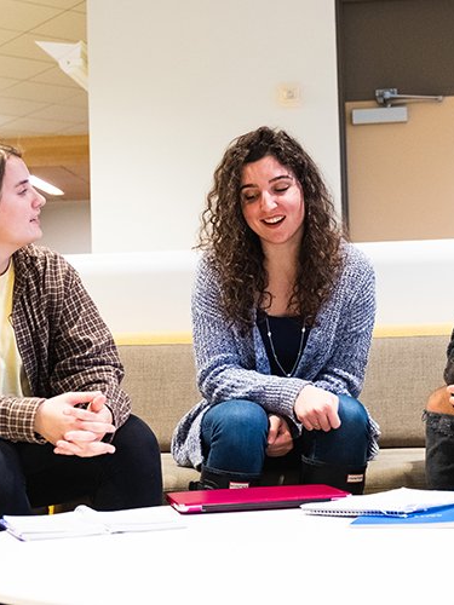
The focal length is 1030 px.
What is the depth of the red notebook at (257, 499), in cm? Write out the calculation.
Edge pixels: (168, 503), (348, 493)
Real size ~ 30.1 cm
Apparent size = sqrt((348 - 168)**2 + (503 - 493)**2) = 180 px
Distance from the camera = focal length * real size / apparent size = 1030 * 30.1 / 180 = 172.2 cm
